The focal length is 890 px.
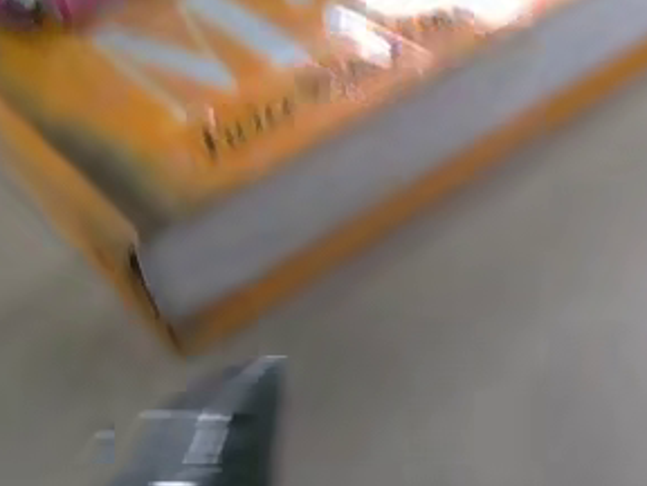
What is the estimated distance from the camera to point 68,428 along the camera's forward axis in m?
0.147

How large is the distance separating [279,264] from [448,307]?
0.032 m

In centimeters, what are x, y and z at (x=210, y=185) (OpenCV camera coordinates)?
(-1.9, -0.9, 15.0)

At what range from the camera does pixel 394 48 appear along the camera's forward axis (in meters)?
0.168

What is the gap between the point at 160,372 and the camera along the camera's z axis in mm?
152

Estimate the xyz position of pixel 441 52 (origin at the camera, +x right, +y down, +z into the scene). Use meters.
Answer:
(0.022, -0.035, 0.164)

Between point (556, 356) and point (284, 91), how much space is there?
6.8cm

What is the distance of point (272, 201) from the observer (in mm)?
157

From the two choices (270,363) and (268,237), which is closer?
(270,363)

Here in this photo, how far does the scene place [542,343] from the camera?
5.64 inches

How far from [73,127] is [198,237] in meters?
0.035

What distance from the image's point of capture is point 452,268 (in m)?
0.158

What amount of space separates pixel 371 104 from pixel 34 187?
0.210ft

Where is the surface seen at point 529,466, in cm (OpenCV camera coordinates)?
(3.0, 3.2, 12.4)

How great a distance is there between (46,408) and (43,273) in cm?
3.0

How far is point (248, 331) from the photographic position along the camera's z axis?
0.157 m

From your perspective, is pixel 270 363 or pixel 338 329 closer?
pixel 270 363

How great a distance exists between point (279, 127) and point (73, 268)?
0.049 metres

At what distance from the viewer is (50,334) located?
6.31 inches

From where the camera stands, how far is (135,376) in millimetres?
152
